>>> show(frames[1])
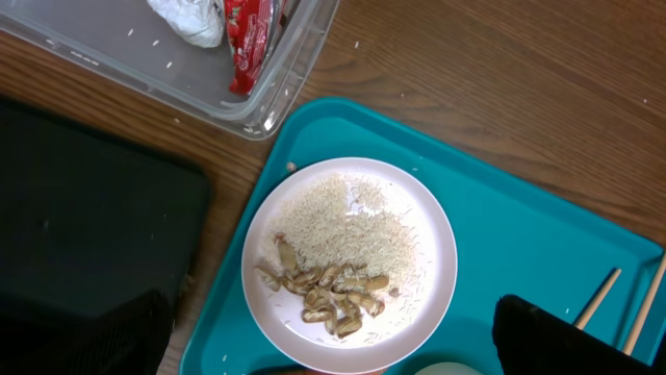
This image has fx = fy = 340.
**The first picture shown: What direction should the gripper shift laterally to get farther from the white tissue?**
Right.

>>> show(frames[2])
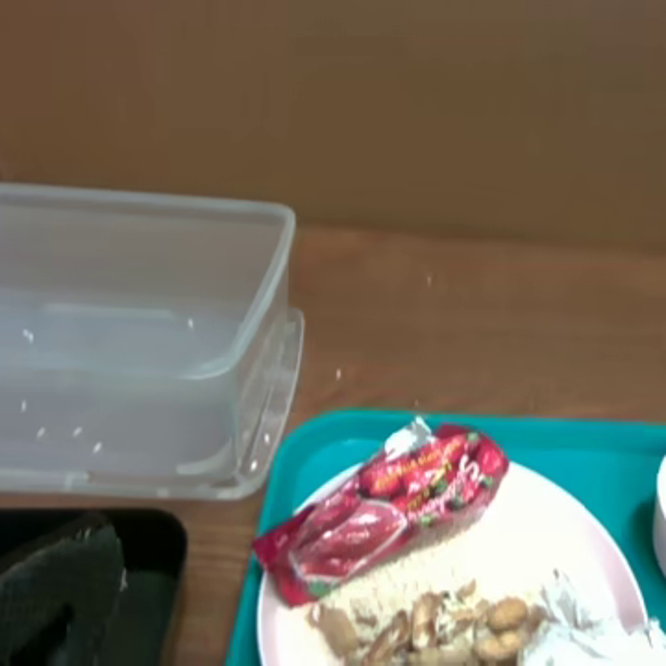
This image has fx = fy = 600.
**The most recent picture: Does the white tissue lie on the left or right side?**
Right.

